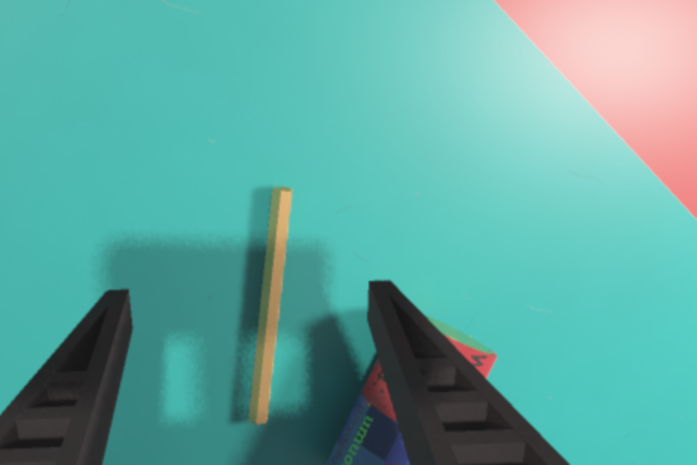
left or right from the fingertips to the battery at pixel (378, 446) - right
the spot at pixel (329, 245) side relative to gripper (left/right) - right
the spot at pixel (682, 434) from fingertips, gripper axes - right by 184 millimetres, down by 141 millimetres, forward by 136 millimetres
